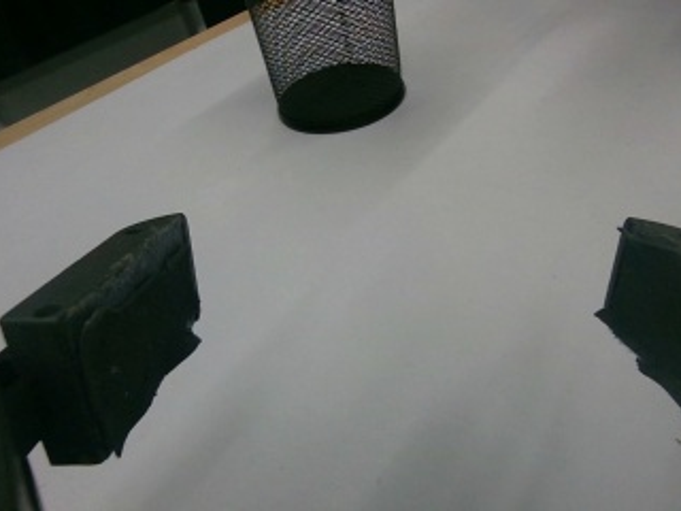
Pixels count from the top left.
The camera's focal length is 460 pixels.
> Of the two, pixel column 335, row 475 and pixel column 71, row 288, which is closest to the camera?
pixel column 71, row 288
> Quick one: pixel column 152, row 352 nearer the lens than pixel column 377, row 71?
yep
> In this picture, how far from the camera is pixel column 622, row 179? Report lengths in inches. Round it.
8 in
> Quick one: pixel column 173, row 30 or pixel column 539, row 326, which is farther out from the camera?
pixel column 173, row 30
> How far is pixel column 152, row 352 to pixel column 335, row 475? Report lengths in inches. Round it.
3 in
